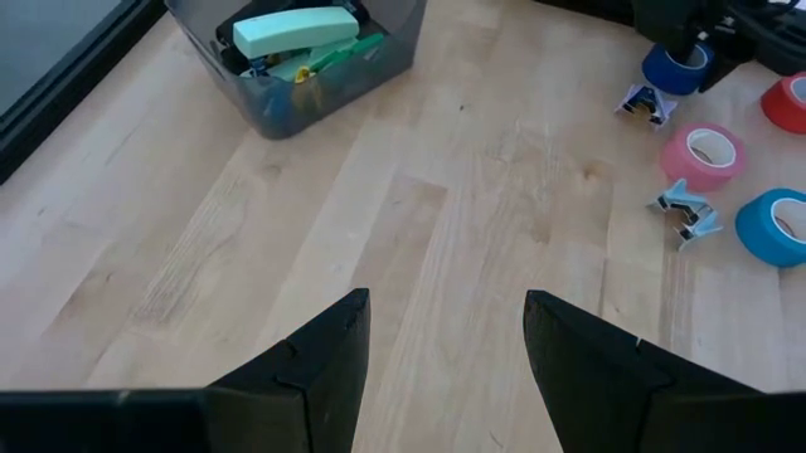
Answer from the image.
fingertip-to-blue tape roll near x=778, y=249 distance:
14 inches
